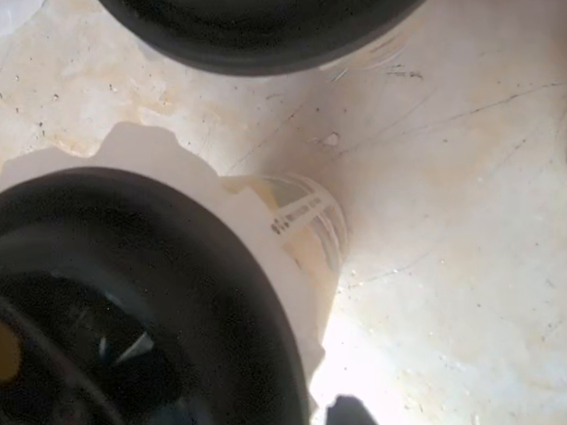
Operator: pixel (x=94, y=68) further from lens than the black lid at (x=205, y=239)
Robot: yes
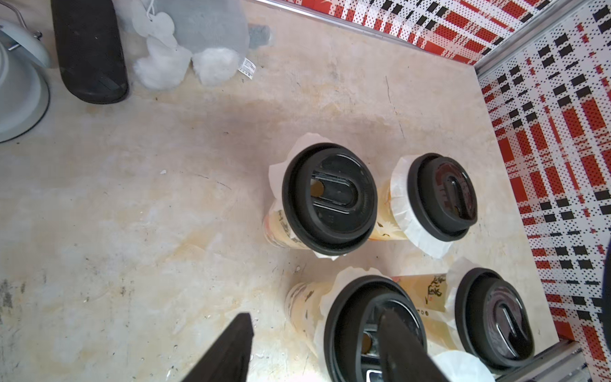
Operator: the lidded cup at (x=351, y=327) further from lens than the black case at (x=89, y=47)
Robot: no
